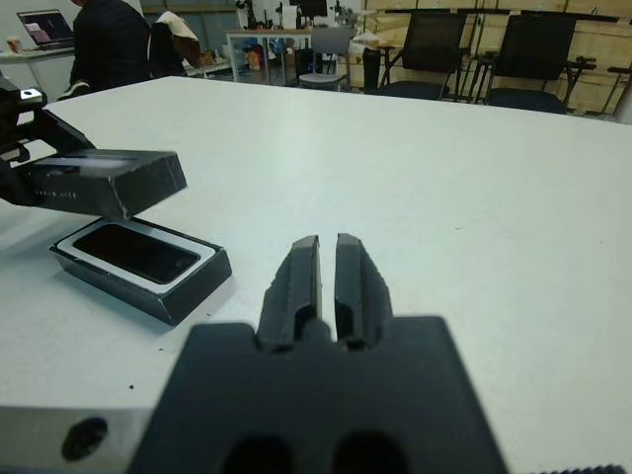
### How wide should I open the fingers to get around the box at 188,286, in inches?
about 2.1 in

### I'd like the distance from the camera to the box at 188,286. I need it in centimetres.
about 16.3 cm

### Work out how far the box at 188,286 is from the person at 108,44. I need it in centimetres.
about 189.2 cm

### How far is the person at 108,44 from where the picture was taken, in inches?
about 55.0 in

